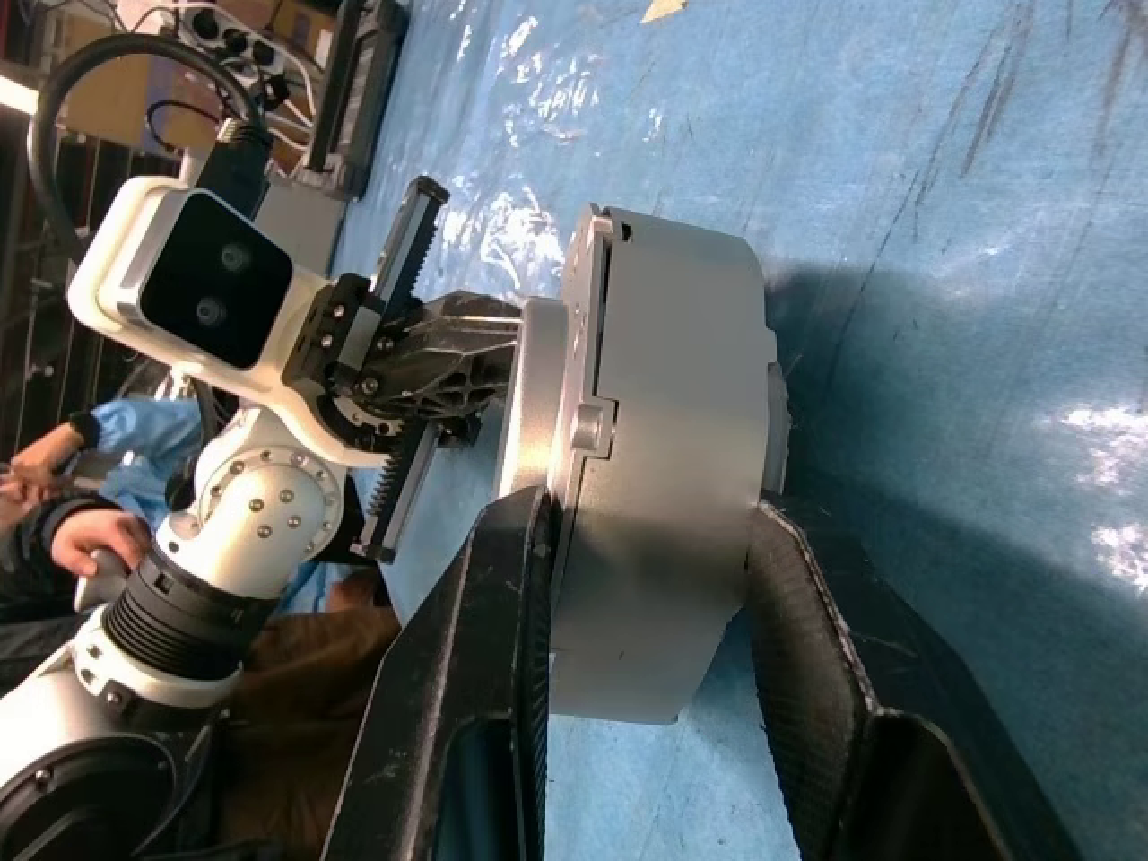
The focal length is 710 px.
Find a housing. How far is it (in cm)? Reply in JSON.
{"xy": [657, 456], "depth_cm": 9.0}
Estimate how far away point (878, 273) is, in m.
0.122
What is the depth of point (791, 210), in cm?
14.4
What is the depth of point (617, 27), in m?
0.241
